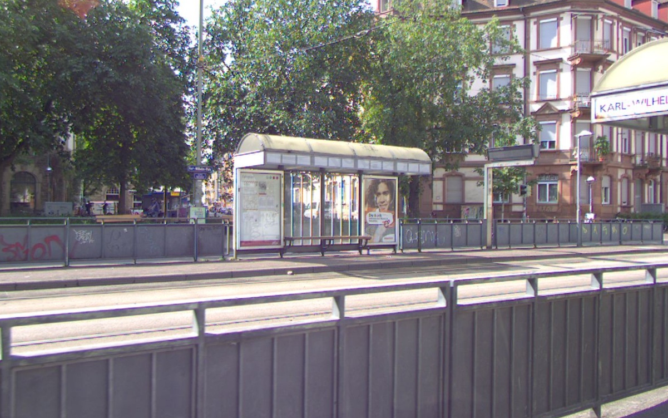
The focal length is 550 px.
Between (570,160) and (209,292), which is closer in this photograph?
(209,292)

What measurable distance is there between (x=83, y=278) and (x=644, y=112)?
8.31 meters

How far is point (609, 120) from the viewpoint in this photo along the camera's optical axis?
263 inches

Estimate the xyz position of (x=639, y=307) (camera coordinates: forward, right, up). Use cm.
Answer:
(428, 216, -68)

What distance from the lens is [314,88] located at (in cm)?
2833

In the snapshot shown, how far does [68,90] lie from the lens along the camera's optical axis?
69.3ft

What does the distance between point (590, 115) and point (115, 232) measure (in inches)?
352

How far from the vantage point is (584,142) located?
4247 centimetres

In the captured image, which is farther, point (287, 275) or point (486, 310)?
point (287, 275)

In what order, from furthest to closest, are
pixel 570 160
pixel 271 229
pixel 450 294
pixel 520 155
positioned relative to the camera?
pixel 570 160 > pixel 520 155 > pixel 271 229 > pixel 450 294

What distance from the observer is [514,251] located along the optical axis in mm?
16634

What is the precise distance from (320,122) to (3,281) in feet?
54.7

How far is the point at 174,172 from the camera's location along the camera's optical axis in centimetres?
2541

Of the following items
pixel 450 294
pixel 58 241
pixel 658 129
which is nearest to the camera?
pixel 658 129

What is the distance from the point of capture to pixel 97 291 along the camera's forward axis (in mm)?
8353

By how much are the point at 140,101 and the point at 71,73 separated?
2.76 meters

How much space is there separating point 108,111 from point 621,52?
70.2 ft

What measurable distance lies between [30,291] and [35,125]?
15711mm

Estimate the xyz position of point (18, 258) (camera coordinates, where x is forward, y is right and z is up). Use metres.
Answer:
(9.97, -6.15, -0.93)

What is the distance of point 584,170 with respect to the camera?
1674 inches

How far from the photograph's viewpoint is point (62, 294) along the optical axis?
7995 mm

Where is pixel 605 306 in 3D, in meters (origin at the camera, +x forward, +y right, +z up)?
(3.93, 1.77, -0.62)
